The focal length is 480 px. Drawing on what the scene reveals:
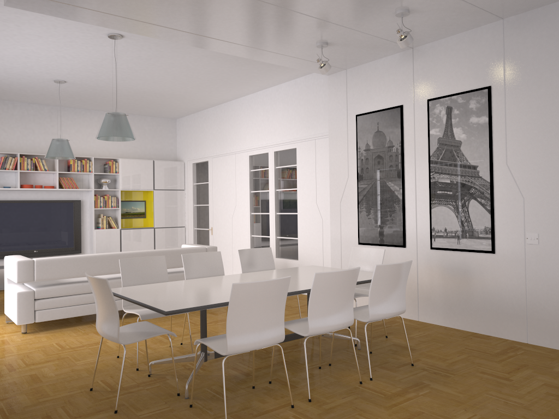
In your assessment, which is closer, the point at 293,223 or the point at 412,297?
the point at 412,297

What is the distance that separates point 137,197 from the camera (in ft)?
34.7

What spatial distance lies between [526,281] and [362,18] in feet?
10.3

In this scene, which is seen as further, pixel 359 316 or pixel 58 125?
pixel 58 125

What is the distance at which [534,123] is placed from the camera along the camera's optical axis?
4793 millimetres

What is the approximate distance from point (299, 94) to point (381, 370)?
4910 millimetres

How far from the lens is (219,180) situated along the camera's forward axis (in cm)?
981

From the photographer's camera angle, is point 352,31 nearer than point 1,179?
Yes

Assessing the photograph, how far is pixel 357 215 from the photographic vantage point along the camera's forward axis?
21.8 ft

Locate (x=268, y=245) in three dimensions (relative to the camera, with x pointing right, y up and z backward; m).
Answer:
(-0.19, -0.82, -8.57)

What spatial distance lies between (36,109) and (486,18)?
8200 millimetres

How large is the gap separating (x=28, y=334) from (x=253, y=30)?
4.25m

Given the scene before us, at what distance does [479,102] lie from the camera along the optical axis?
522cm

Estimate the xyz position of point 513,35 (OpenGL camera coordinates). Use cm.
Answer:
(240, 168, -495)

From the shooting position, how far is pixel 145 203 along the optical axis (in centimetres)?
1068

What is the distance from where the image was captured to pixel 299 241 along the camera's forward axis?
784 cm

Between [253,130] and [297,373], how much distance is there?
5533mm

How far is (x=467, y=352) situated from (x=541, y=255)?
1204mm

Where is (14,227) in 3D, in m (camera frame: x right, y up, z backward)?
(-4.94, -0.52, -9.01)

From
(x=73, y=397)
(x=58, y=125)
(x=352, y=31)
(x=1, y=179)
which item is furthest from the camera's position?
(x=58, y=125)

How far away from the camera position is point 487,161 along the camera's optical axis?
16.9 ft

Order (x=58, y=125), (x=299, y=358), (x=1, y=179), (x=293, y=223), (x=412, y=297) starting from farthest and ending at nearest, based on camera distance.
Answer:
1. (x=58, y=125)
2. (x=1, y=179)
3. (x=293, y=223)
4. (x=412, y=297)
5. (x=299, y=358)

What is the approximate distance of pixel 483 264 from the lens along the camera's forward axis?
5.21 meters
